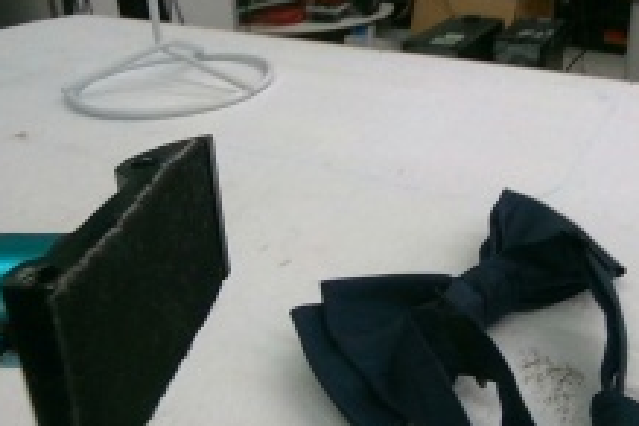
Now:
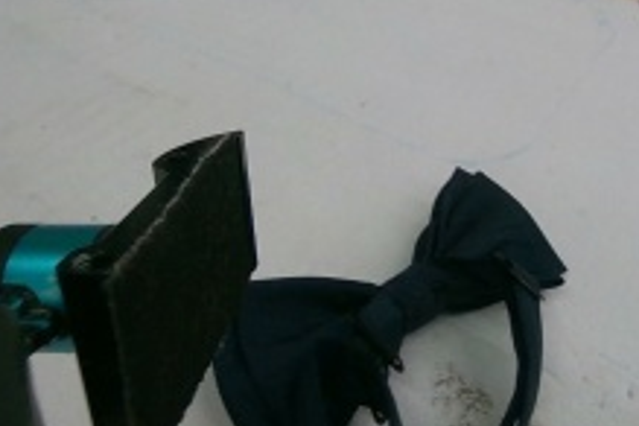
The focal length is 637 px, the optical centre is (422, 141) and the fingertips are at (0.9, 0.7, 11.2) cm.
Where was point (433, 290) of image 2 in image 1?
[507, 277]
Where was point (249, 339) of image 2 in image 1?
[339, 328]
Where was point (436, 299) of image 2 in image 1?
[511, 285]
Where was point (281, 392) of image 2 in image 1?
[380, 370]
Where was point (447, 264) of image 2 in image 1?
[517, 254]
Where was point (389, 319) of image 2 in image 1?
[471, 302]
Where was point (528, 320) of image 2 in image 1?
[609, 287]
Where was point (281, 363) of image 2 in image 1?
[376, 344]
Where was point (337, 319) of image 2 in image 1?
[421, 306]
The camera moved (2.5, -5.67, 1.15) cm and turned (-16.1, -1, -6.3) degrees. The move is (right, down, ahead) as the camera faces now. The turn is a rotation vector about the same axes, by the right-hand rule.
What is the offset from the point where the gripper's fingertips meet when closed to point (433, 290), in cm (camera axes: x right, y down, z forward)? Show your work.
Same point in image 1: (507, 277)
Lens distortion: small
With the camera's turn undone = (507, 277) rotated by (16.1, 1, 6.3) degrees = (511, 105)
Parallax in y = 105 - 290 = -185 px
Pixels from centre = 105 - 141 = -36 px
Depth = (focal length * move down - pixels from centre * move ahead) / parallax = (637 * (-5.67) - (-36) * 1.15) / (-185) = (-3611.79 - (-41.4)) / (-185) = -3570.39 / (-185) = 19.3 cm
Right of the camera = (x - centre x) * depth / focal length = (433 - 422) * 19.3 / 637 = 0.3 cm
Down from the camera = (y - centre y) * depth / focal length = (290 - 141) * 19.3 / 637 = 4.5 cm
From the fingertips = (right, down, depth) - fingertips = (0.3, 4.5, 19.3) - (0.9, 0.7, 11.2) = (-0.6, 3.8, 8.1) cm
Would the fingertips close on that exact spot? no
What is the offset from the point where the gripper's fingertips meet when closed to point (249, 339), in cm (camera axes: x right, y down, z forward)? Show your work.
Same point in image 1: (339, 328)
Lens distortion: small
With the camera's turn undone = (339, 328) rotated by (16.1, 1, 6.3) degrees = (344, 135)
Parallax in y = 135 - 339 = -204 px
Pixels from centre = 135 - 141 = -6 px
Depth = (focal length * move down - pixels from centre * move ahead) / parallax = (637 * (-5.67) - (-6) * 1.15) / (-204) = (-3611.79 - (-6.9)) / (-204) = -3604.89 / (-204) = 17.7 cm
Right of the camera = (x - centre x) * depth / focal length = (249 - 422) * 17.7 / 637 = -4.8 cm
Down from the camera = (y - centre y) * depth / focal length = (339 - 141) * 17.7 / 637 = 5.5 cm
From the fingertips = (right, down, depth) - fingertips = (-4.8, 5.5, 17.7) - (0.9, 0.7, 11.2) = (-5.7, 4.8, 6.5) cm
Would the fingertips close on that exact spot? no
